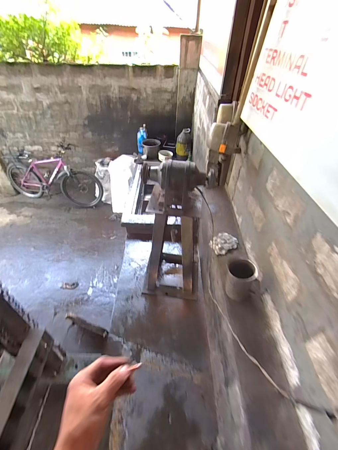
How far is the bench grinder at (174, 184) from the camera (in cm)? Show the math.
Edge pixels: (141, 177), (215, 177)
Physical span: about 41.4 cm
Apparent span = 215 - 141 = 74 px
Focal length: about 220 px
Distance = focal length * physical span / apparent span = 220 * 41.4 / 74 = 123.1 cm
